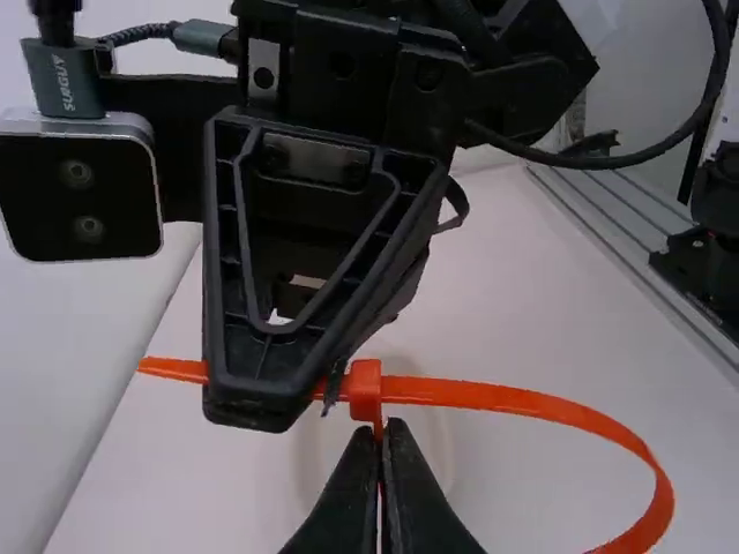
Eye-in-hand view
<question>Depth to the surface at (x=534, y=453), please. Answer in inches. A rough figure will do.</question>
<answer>16</answer>
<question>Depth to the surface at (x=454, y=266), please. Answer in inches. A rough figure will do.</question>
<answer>26</answer>
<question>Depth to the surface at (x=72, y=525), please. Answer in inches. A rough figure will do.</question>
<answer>17</answer>
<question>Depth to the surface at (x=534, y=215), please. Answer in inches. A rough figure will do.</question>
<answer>29</answer>
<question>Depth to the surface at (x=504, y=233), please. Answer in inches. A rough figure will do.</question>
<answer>28</answer>
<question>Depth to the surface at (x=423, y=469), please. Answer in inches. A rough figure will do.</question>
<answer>3</answer>
